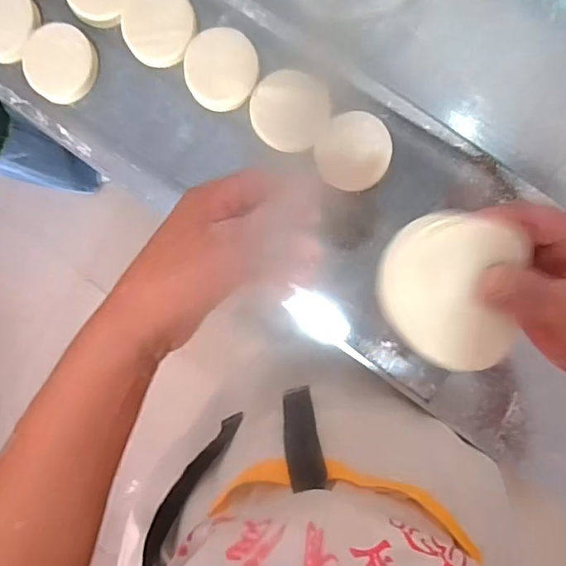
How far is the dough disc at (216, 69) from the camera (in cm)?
60.6
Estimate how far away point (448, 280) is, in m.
0.282
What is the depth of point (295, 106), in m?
0.588
